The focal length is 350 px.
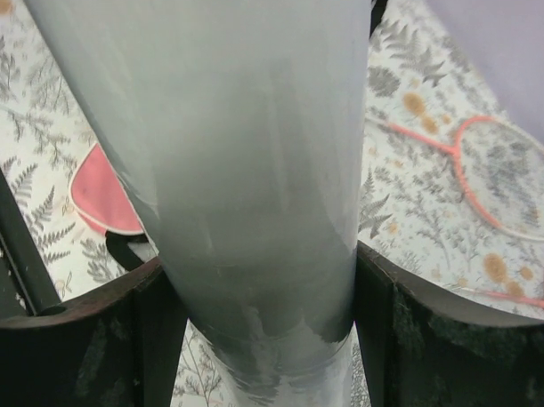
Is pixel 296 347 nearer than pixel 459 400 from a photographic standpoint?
No

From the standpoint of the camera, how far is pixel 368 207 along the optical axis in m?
0.441

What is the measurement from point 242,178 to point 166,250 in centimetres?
3.2

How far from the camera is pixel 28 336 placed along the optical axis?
4.8cm

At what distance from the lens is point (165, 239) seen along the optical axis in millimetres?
82

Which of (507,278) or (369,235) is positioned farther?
(507,278)

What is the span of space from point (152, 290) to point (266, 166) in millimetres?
54

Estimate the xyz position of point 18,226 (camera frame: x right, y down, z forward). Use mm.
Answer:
(-236, 21, 320)

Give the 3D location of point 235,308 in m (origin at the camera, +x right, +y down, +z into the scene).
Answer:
(-0.010, 0.028, 0.092)

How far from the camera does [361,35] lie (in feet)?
0.214

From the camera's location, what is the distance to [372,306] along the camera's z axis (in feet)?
0.355

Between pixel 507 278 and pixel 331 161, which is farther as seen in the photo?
pixel 507 278

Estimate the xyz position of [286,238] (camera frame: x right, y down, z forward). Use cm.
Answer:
(0.3, 0.8, 7.8)

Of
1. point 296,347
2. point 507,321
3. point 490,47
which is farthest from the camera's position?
point 490,47

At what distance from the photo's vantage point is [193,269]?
86 mm

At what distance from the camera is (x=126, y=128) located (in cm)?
6.3

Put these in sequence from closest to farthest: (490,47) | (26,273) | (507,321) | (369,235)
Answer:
(507,321), (26,273), (369,235), (490,47)

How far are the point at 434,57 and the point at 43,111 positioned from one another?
1.905 ft

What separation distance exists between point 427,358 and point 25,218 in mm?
365

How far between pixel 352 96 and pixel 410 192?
43.6cm

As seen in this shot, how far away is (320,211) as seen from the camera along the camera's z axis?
0.078 metres

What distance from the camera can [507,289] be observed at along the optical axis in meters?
0.463
